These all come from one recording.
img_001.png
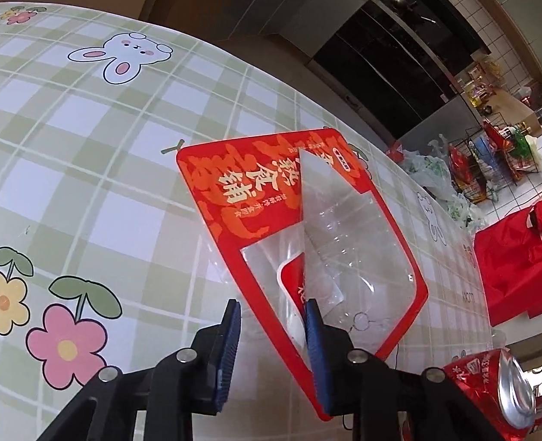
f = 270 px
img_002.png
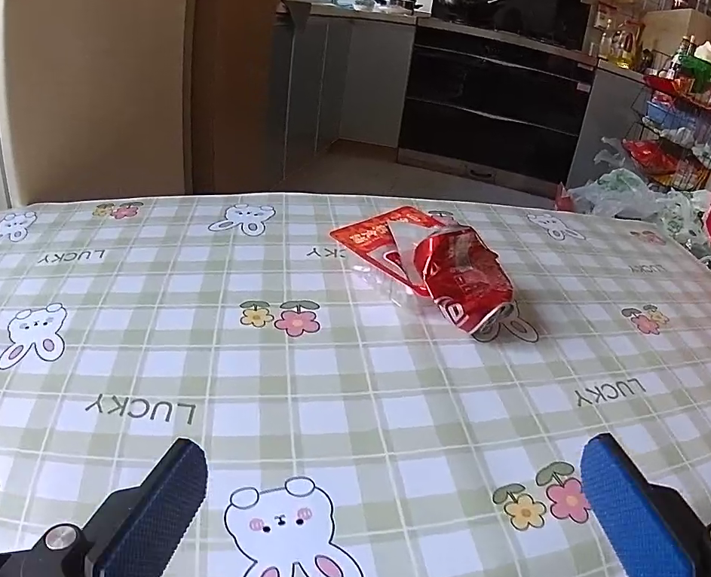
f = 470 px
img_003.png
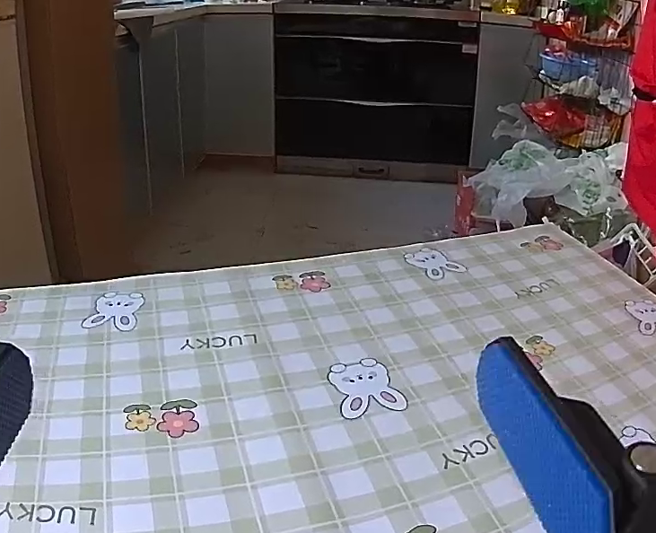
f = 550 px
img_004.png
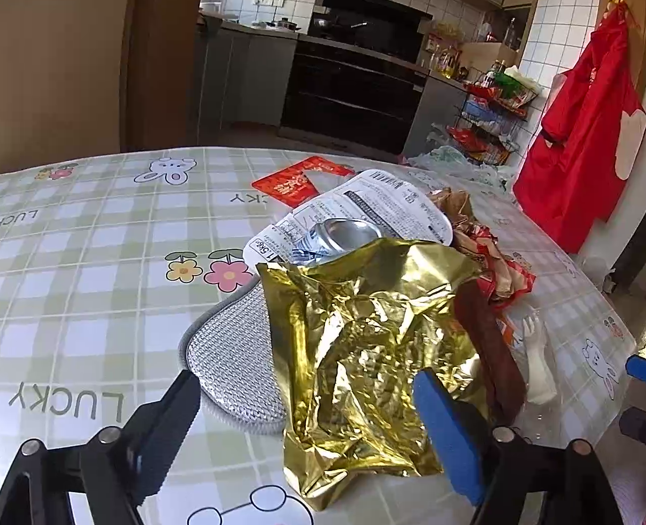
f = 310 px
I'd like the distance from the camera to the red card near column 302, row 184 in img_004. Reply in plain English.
Measured from the camera, the red card near column 302, row 184 in img_004 is 0.314 m away.
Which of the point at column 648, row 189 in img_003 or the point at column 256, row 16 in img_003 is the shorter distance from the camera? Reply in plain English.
Of the point at column 648, row 189 in img_003 and the point at column 256, row 16 in img_003, nearest the camera position is the point at column 648, row 189 in img_003.
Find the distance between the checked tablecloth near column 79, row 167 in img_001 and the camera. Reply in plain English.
Seen from the camera, the checked tablecloth near column 79, row 167 in img_001 lies at a depth of 0.119 m.
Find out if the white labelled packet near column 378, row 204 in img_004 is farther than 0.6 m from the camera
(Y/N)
N
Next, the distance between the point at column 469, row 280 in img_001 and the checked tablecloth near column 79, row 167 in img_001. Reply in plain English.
The distance of the point at column 469, row 280 in img_001 from the checked tablecloth near column 79, row 167 in img_001 is about 0.597 m.
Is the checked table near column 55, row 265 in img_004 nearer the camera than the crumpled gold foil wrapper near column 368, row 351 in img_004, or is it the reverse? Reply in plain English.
For the checked table near column 55, row 265 in img_004 versus the crumpled gold foil wrapper near column 368, row 351 in img_004, closer to the camera is the crumpled gold foil wrapper.
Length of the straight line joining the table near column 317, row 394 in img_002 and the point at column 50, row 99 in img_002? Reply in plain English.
distance from the table near column 317, row 394 in img_002 to the point at column 50, row 99 in img_002 is roughly 0.649 m
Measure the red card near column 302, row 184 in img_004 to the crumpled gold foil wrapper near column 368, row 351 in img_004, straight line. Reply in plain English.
From the red card near column 302, row 184 in img_004 to the crumpled gold foil wrapper near column 368, row 351 in img_004 it is 0.208 m.
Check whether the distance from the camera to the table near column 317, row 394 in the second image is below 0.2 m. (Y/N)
N
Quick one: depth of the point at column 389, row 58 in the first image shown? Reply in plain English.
The distance from the camera to the point at column 389, row 58 in the first image shown is 1.476 m.
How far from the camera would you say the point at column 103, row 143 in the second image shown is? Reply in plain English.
The point at column 103, row 143 in the second image shown sits 0.740 m from the camera.
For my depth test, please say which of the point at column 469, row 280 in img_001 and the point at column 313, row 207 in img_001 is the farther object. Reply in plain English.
From the camera's viewpoint, the farther of the point at column 469, row 280 in img_001 and the point at column 313, row 207 in img_001 is the point at column 469, row 280 in img_001.
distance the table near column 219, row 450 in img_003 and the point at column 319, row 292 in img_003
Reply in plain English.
The segment joining the table near column 219, row 450 in img_003 and the point at column 319, row 292 in img_003 has a length of 0.311 m.
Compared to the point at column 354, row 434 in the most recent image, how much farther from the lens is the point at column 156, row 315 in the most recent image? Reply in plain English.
Subtracting the depth of the point at column 354, row 434 in the most recent image from that of the point at column 156, row 315 in the most recent image gives 0.060 m.
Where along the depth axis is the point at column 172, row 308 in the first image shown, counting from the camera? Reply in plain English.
The scene depth at the point at column 172, row 308 in the first image shown is 0.118 m.
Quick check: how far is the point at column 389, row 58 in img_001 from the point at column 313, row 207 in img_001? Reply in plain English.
The point at column 389, row 58 in img_001 and the point at column 313, row 207 in img_001 are 1.930 m apart.
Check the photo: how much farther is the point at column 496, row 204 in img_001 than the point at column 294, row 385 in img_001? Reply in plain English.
Relative to the camera, the point at column 496, row 204 in img_001 is deeper than the point at column 294, row 385 in img_001 by 0.987 m.
